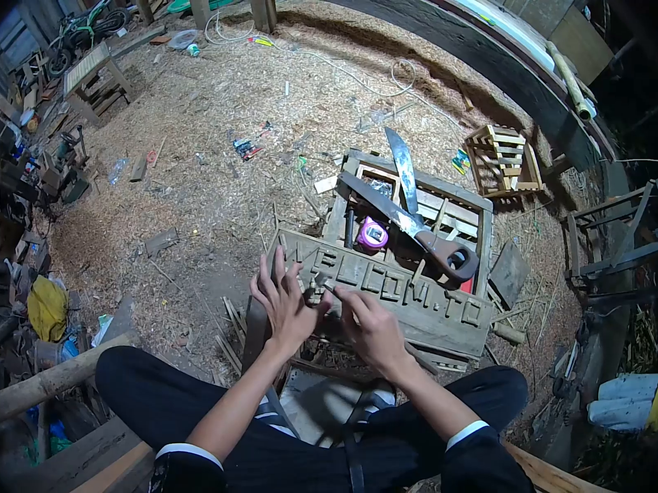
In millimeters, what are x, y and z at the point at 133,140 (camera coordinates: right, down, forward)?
(-968, -546, 908)

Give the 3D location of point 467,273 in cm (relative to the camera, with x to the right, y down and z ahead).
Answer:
(27.7, 5.1, 45.0)

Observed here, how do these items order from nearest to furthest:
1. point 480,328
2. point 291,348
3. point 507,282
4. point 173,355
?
point 291,348
point 480,328
point 173,355
point 507,282

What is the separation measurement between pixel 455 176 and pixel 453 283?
28.45 inches

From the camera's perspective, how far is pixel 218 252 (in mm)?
852

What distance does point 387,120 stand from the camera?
1020 millimetres

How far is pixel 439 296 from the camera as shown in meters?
0.467

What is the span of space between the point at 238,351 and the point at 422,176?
2.529 ft

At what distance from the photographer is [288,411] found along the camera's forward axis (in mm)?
545

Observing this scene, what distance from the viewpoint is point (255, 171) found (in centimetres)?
92.3

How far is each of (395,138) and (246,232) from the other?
0.584 meters

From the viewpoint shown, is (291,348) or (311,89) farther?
(311,89)

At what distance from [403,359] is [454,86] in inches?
52.48

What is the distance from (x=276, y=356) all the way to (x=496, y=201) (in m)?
1.186

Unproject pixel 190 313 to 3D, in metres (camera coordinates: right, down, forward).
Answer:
(-0.492, 0.236, 0.783)

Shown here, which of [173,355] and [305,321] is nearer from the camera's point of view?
[305,321]

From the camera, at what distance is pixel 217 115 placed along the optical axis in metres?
0.964

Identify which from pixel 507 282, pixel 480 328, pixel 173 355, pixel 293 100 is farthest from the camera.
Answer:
pixel 293 100

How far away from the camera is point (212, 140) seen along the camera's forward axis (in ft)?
3.059

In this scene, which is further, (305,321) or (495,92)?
(495,92)

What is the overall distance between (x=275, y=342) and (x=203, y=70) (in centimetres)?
144.1

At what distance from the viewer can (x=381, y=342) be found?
1.083ft

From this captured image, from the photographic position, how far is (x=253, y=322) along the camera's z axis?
2.534ft
